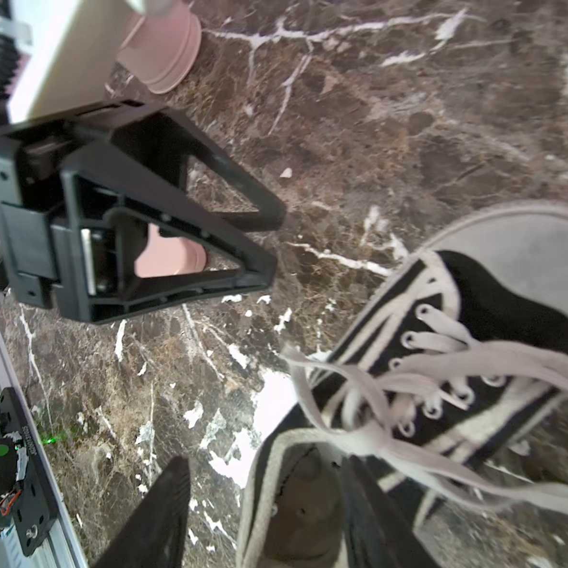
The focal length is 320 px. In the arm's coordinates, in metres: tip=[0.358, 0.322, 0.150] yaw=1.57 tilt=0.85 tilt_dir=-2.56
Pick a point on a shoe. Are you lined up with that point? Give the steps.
Shoe: at (477, 337)
Spot straight below the gripper: (336, 433)
Error right in the image ≈ 0.060 m
Error up in the image ≈ 0.040 m
Image right, in the arm's axes = (cos(yaw), sin(yaw)) = (cos(1.57), sin(1.57)) = (0.001, 1.000)
Image up, in the arm's axes = (-sin(yaw), cos(yaw)) = (-1.000, 0.001)
Move = error right * image right + error up * image up = 0.060 * (0.001, 1.000) + 0.040 * (-1.000, 0.001) = (-0.040, 0.060) m
Goal = tip + move = (0.358, 0.322) + (-0.040, 0.060) = (0.318, 0.382) m
Length of the move = sqrt((-0.040)^2 + 0.060^2) = 0.072 m
Lined up (within 0.02 m)? 0.072 >= 0.02, so no
